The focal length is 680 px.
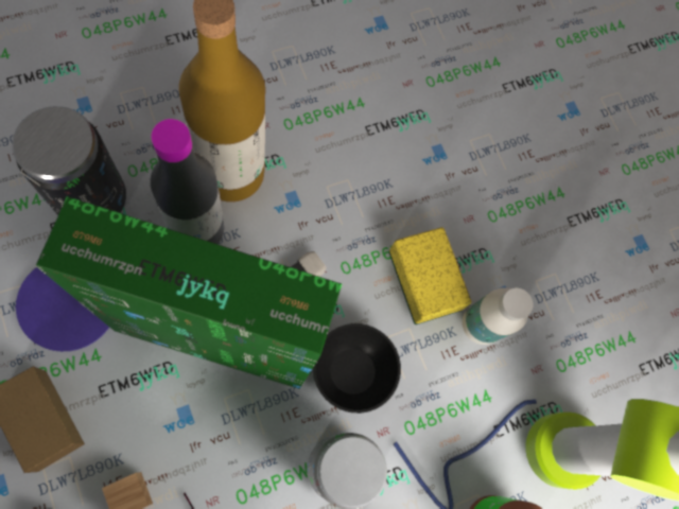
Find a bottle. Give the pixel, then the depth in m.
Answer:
(497, 315), 0.673 m

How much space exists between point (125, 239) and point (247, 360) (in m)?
0.186

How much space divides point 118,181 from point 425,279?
0.339 metres

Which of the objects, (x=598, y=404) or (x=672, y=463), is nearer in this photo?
(x=672, y=463)

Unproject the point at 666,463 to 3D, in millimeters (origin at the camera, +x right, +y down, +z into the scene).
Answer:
(249, 160, 520)

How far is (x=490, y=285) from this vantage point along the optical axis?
30.60 inches

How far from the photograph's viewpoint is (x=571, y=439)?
661mm

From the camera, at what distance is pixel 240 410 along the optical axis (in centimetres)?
70.9

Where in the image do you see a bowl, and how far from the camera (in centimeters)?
(358, 368), 73.0 centimeters

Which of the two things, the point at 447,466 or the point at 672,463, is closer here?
the point at 672,463

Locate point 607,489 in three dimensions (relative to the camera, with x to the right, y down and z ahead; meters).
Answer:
(0.286, 0.251, 0.728)

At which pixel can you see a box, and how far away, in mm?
[191,293], 470 mm

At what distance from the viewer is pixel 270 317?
0.472 meters

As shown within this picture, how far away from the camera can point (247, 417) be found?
70.8 cm

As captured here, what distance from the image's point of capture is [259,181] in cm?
76.3

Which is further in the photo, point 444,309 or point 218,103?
point 444,309

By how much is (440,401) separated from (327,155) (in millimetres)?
308

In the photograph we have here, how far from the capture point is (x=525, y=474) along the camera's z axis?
0.723 metres

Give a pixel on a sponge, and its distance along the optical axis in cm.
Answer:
(429, 276), 73.0 cm

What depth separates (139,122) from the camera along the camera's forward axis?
2.577 feet

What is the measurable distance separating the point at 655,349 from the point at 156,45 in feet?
2.236
